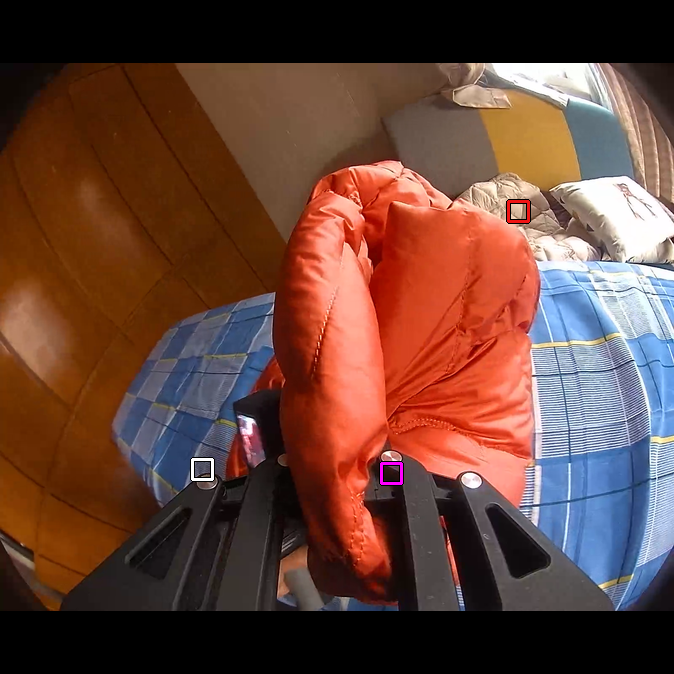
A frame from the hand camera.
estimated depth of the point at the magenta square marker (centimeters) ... 7.6
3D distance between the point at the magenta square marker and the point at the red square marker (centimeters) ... 88.6
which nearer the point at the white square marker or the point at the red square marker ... point at the white square marker
